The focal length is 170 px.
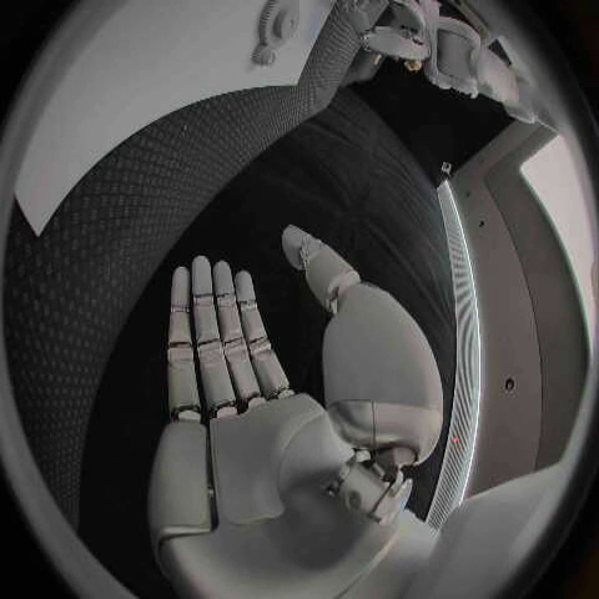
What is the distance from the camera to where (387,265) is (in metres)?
0.860

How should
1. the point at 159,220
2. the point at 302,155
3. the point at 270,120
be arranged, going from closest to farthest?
the point at 159,220
the point at 270,120
the point at 302,155

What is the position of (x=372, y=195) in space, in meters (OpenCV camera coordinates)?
(0.503, -0.540, 0.952)

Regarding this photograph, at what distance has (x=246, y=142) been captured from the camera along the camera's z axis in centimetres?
22.3

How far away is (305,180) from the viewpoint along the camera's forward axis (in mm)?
764

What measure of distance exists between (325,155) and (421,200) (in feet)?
3.714

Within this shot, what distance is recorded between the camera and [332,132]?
3.165 ft

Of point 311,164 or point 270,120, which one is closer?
point 270,120

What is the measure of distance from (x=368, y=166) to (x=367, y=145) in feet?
0.883

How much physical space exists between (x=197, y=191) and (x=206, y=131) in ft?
0.219

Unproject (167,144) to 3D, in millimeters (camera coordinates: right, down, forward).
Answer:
(-117, -114, 103)

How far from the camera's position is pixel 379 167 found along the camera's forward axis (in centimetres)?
108.5

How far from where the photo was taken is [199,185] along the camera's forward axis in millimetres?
182

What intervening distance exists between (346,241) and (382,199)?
52.2cm

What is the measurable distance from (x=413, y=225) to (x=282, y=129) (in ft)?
4.077

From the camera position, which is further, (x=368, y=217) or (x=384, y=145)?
(x=384, y=145)

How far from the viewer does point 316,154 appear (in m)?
0.843

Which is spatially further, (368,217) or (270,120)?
(368,217)

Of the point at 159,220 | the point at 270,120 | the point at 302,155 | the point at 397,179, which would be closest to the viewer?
the point at 159,220

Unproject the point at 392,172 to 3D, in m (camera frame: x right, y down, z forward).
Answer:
(0.835, -0.867, 1.152)

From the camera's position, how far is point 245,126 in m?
0.194

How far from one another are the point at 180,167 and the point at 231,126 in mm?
86

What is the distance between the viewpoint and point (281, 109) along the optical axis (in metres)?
0.245
